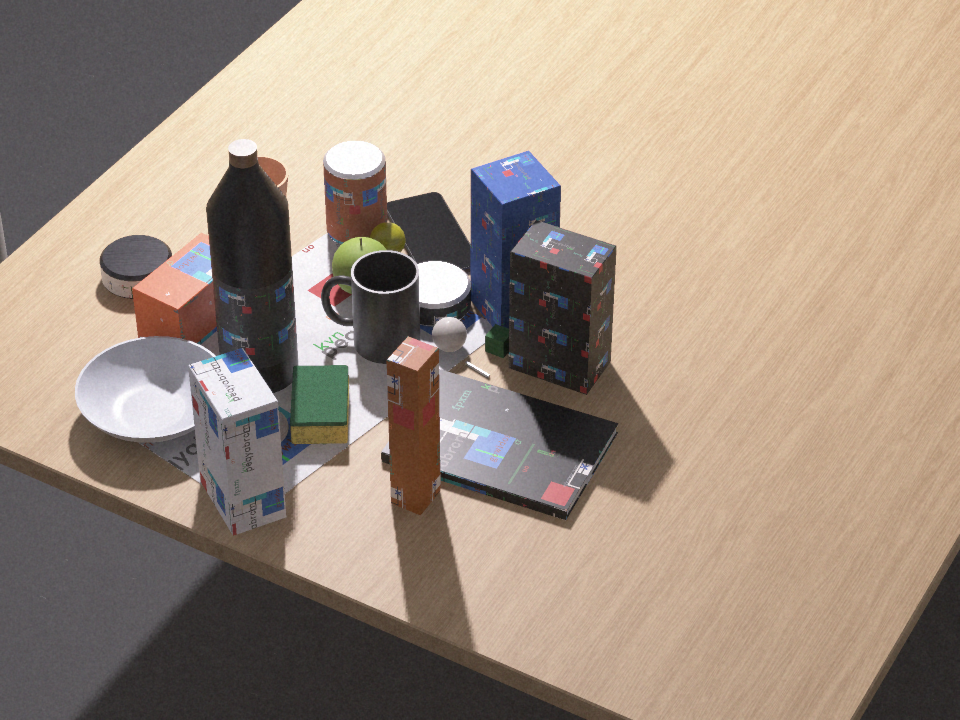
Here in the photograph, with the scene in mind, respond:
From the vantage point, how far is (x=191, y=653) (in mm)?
3331

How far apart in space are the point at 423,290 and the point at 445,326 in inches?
2.85

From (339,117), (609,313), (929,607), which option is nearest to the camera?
(609,313)

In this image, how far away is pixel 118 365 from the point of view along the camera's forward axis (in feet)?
8.805

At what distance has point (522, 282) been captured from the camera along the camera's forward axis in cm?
262.2

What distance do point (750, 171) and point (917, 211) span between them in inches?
8.42

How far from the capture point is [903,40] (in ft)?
10.548

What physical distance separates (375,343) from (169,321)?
0.765 ft

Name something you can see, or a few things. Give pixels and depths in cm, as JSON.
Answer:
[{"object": "ball", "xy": [389, 236], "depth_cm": 283.3}, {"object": "bottle", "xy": [253, 267], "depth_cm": 255.7}]

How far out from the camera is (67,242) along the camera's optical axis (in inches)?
113.60

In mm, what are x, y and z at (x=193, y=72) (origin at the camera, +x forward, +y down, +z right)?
(4390, -528, -526)

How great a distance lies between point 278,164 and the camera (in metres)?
2.863

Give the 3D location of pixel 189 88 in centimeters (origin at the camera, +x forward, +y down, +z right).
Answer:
(435.2, -49.4, -52.8)

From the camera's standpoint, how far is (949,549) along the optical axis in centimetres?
250.4

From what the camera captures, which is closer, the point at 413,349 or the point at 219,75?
the point at 413,349

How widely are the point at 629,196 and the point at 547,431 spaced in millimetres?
454

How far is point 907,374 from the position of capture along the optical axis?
8.891 ft

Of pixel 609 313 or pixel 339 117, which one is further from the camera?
pixel 339 117
